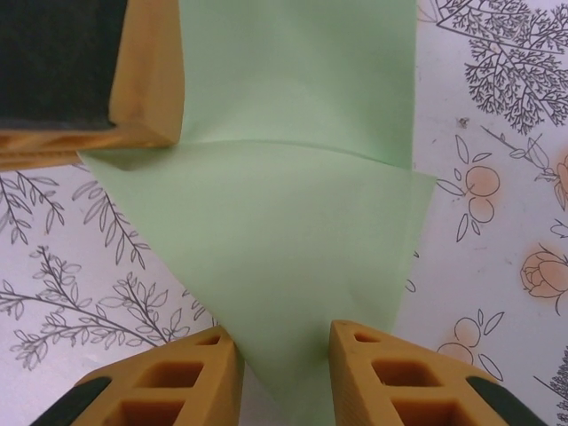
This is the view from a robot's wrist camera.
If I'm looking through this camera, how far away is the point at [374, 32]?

12.3 cm

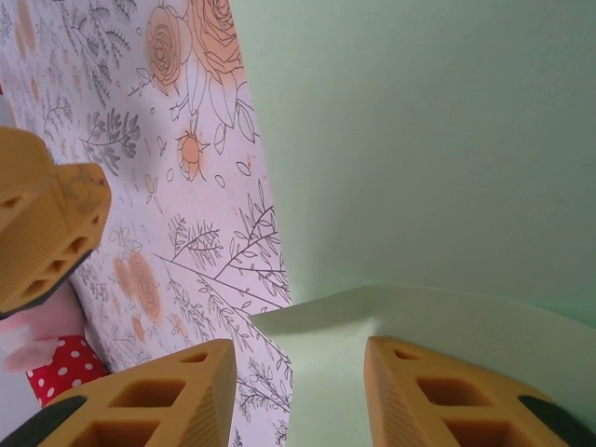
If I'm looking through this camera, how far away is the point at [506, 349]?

6.8 cm

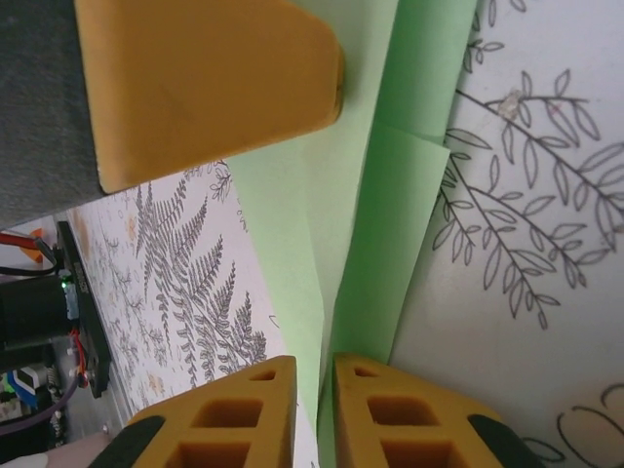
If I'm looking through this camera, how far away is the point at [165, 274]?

19.9 cm

